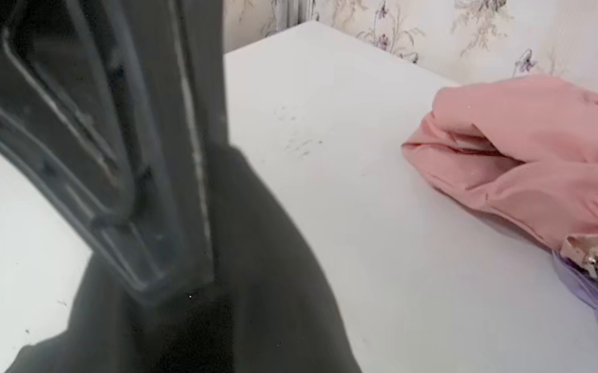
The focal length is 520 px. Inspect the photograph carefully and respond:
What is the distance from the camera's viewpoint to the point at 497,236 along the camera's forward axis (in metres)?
0.563

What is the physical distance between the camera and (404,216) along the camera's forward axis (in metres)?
0.581

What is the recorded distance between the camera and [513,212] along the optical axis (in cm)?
51.4

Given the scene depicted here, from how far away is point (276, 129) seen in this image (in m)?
0.711

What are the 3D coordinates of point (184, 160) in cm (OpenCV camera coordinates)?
(-1.7, -0.3, 7.5)

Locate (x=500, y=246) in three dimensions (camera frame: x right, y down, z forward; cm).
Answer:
(18.1, 5.7, 55.2)

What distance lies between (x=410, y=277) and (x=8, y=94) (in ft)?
1.520

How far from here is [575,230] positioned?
1.562 feet

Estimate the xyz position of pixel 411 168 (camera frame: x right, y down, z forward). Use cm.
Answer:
(11.9, -1.5, 64.6)

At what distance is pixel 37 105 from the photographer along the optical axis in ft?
0.293

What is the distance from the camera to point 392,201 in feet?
1.976

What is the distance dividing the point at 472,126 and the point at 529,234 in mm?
112

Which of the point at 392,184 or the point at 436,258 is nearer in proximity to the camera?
the point at 436,258

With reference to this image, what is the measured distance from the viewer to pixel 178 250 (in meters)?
0.074

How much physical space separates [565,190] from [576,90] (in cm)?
19.0

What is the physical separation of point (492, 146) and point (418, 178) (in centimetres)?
7.5

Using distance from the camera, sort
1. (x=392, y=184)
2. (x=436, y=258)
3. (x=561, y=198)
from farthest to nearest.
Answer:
1. (x=392, y=184)
2. (x=436, y=258)
3. (x=561, y=198)

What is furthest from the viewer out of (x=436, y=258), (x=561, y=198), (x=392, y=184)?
(x=392, y=184)

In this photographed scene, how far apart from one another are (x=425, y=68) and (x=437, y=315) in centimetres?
44.0

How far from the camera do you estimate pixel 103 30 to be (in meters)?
0.072

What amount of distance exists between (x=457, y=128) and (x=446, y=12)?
282 millimetres

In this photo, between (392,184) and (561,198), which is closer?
(561,198)
